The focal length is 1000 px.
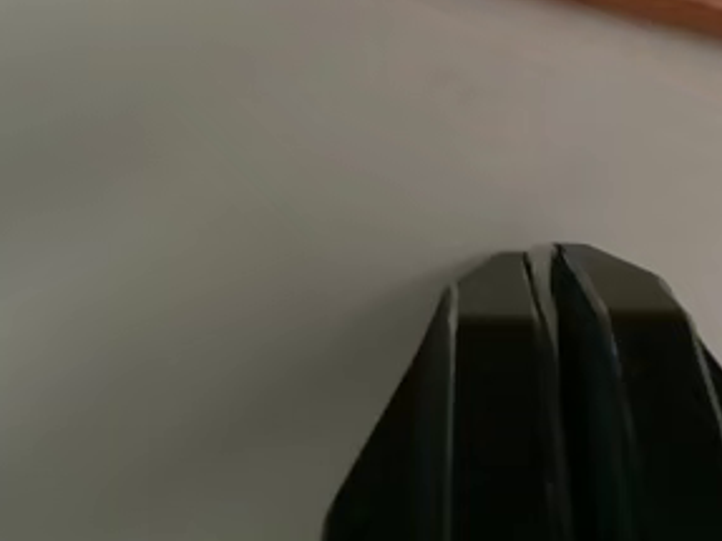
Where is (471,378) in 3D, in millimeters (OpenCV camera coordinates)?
(8, 7, 69)

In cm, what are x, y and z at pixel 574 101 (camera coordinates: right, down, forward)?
(2.4, -1.9, 10.7)

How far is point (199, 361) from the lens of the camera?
0.330 feet

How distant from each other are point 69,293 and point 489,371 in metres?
0.050

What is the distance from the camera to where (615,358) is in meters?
0.069

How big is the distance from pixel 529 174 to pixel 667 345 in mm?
37

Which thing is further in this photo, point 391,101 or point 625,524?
point 391,101

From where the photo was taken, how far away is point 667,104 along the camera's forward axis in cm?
10.7

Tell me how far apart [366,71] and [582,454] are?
53 mm

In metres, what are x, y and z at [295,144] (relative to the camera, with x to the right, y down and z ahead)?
(-0.007, -0.013, 0.104)

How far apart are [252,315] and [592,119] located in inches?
1.67

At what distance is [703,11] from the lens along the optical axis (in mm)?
103

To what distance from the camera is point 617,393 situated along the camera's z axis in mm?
67

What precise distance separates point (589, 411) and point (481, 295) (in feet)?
0.046

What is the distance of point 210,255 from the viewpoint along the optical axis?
3.98 inches

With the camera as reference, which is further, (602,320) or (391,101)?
(391,101)

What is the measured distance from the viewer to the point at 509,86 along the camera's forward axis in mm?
107

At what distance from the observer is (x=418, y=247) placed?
0.331 feet

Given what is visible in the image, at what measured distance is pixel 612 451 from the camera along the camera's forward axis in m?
0.065

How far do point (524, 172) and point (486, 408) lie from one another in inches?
1.69

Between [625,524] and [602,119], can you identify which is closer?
[625,524]
